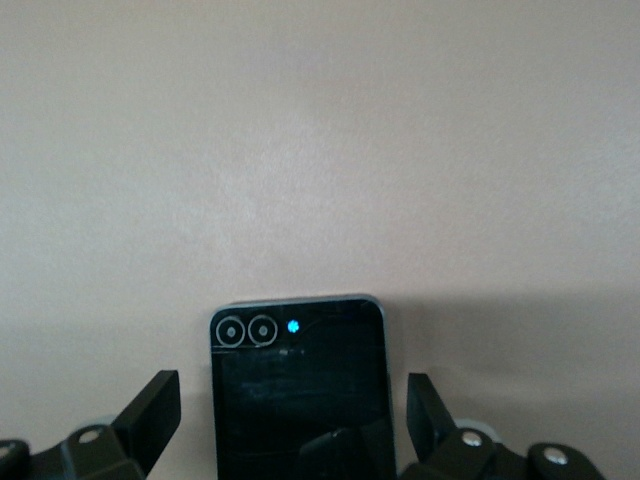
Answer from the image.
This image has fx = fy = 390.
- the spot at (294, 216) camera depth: 17.6cm
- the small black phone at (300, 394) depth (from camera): 16.0cm
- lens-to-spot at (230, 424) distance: 16.2cm
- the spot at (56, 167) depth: 19.0cm
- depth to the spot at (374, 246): 17.2cm
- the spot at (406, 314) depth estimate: 16.8cm
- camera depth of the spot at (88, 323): 18.3cm
